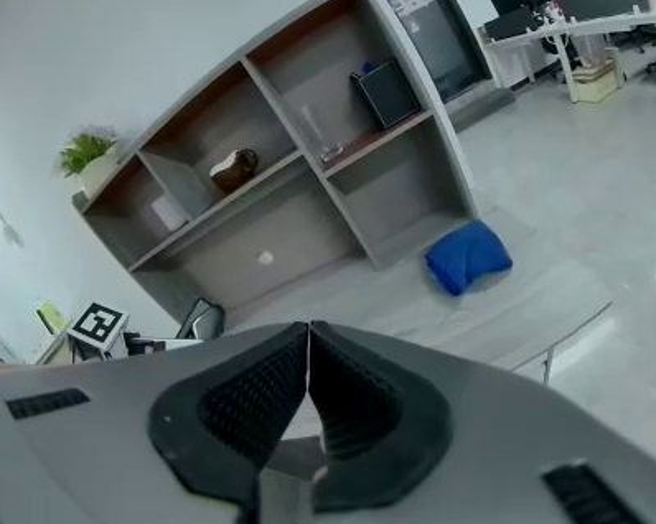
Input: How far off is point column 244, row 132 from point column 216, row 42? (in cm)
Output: 23.8 cm
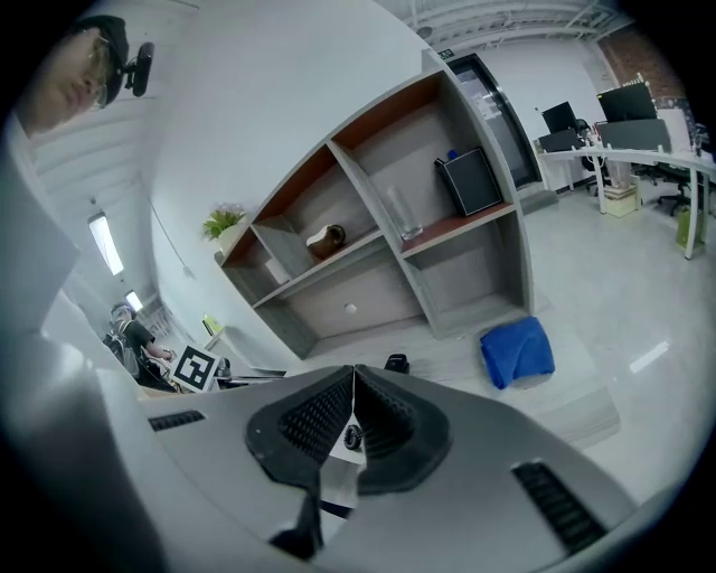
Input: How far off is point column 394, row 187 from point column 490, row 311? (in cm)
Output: 42.2 cm
